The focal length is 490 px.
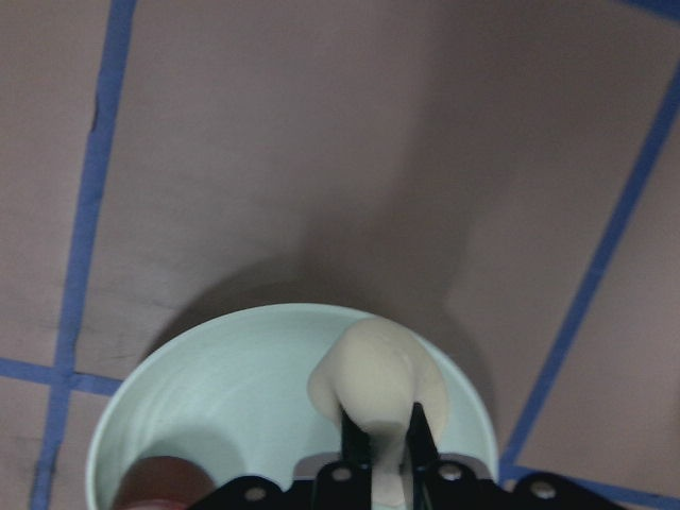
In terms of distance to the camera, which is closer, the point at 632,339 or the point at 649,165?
the point at 649,165

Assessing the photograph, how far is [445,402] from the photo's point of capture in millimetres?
180

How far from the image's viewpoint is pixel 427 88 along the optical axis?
0.217 metres

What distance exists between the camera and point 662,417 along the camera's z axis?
0.275 metres

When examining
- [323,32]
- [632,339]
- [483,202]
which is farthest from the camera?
[632,339]

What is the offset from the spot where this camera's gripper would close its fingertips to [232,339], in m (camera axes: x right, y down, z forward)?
(-0.065, -0.018, 0.073)

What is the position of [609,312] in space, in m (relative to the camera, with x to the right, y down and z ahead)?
(0.137, 0.030, 0.254)

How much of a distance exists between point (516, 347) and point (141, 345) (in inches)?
7.48

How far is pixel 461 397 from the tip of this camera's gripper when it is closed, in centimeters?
9.0

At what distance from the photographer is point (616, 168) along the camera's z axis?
23.3 cm

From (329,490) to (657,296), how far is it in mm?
222

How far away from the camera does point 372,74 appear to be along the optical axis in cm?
21.4

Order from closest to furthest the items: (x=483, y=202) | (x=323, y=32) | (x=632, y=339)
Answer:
(x=323, y=32), (x=483, y=202), (x=632, y=339)

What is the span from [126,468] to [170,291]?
9.4cm

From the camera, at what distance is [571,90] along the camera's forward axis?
0.728ft

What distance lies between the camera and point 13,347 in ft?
0.778

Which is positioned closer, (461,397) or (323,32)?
(323,32)

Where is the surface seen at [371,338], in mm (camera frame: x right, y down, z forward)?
(9, 27, 158)

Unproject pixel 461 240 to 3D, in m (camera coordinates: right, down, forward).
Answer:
(0.057, -0.007, 0.238)

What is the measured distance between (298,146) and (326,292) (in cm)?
7.1

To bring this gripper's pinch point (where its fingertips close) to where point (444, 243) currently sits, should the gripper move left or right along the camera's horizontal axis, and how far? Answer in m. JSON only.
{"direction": "right", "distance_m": 0.037}

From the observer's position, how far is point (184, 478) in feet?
0.780

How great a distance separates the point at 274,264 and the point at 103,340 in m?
0.092

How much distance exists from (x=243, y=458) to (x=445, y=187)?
174mm

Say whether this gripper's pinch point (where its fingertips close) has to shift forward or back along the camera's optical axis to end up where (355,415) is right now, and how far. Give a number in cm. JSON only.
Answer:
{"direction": "back", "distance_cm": 2.0}

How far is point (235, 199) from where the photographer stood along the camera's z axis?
0.738ft

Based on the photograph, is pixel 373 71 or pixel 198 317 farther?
pixel 198 317
